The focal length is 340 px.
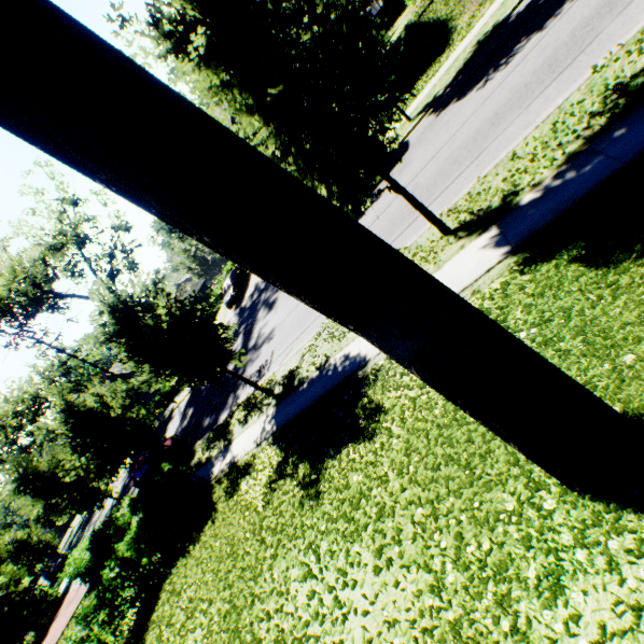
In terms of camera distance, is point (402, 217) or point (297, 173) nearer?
point (297, 173)

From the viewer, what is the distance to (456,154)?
10.4 metres

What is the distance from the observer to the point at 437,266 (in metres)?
7.72

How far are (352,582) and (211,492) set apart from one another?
28.6ft

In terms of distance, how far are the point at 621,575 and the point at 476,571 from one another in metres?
1.25

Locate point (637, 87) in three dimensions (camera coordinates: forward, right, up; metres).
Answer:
(5.68, 5.13, 3.81)

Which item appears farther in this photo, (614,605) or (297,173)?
(297,173)

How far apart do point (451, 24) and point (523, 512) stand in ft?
78.6

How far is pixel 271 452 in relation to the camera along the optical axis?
9656mm

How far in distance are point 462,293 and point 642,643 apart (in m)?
5.07

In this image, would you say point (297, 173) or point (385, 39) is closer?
point (297, 173)

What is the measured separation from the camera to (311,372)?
33.8ft

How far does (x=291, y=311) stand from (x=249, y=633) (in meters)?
12.0

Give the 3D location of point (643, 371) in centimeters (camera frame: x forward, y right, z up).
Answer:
(323, 304, -47)

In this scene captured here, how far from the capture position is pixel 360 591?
4.37 m

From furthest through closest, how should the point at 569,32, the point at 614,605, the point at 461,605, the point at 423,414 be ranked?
the point at 569,32
the point at 423,414
the point at 461,605
the point at 614,605

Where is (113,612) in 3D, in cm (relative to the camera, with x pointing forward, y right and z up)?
(970, -598, -833)

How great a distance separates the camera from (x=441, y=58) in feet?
58.7

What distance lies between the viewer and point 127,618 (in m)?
10.9

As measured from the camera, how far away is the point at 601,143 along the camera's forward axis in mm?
5676

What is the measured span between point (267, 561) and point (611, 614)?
5702mm

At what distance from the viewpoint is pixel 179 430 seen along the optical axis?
23.8 metres

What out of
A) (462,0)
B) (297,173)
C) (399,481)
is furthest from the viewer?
(462,0)
